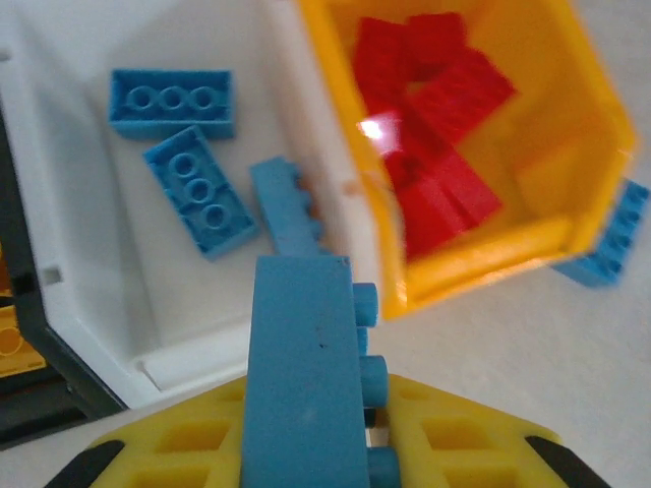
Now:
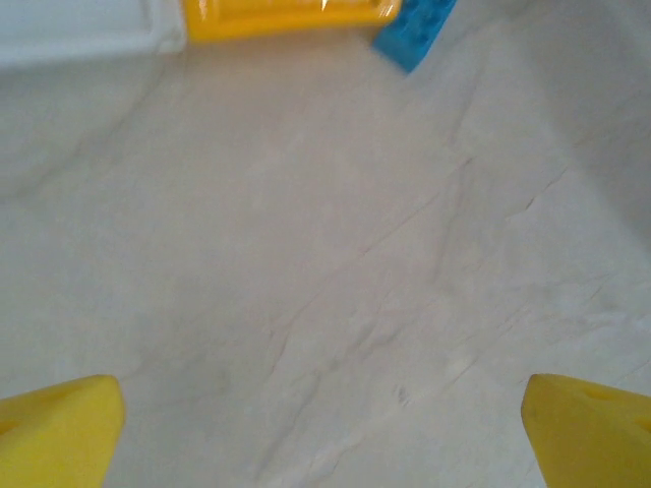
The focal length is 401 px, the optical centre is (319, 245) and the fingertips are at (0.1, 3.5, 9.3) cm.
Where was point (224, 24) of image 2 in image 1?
[418, 304]
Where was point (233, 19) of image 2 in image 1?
[426, 298]
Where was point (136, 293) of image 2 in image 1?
out of view
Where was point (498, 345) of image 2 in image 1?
out of view
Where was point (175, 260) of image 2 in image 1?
out of view
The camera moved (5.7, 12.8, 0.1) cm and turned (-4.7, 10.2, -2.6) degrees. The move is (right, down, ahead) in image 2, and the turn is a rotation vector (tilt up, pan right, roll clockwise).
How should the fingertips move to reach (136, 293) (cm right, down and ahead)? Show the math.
In image 1: out of view, so can't triangulate
Depth by eye ≈ 20.6 cm
Right of the camera = (x − centre x) × depth / focal length = (136 − 319) × 20.6 / 401 = -9.4 cm
Down from the camera = (y − centre y) × depth / focal length = (293 − 245) × 20.6 / 401 = 2.5 cm
From the fingertips = (right, down, depth) − fingertips = (-9.4, 2.5, 20.6) − (0.1, 3.5, 9.3) = (-9.5, -1.0, 11.3) cm
Between the fingers? no
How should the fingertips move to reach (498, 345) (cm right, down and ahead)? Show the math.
In image 1: out of view, so can't triangulate
Depth by eye ≈ 26.0 cm
Right of the camera = (x − centre x) × depth / focal length = (498 − 319) × 26.0 / 401 = 11.6 cm
Down from the camera = (y − centre y) × depth / focal length = (345 − 245) × 26.0 / 401 = 6.5 cm
From the fingertips = (right, down, depth) − fingertips = (11.6, 6.5, 26.0) − (0.1, 3.5, 9.3) = (11.5, 3.0, 16.7) cm
Between the fingers? no
